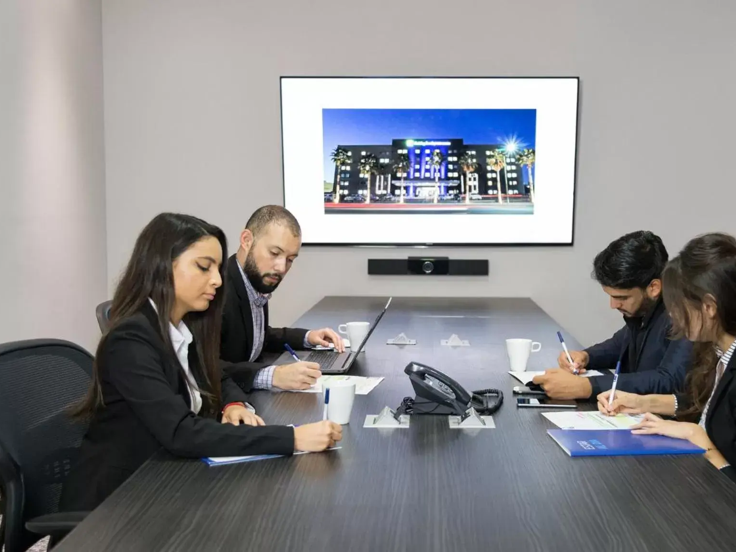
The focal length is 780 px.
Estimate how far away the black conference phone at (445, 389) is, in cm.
189.9
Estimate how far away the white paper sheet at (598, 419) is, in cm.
187.8
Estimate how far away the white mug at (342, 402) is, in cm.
179.8
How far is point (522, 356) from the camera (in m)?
2.406
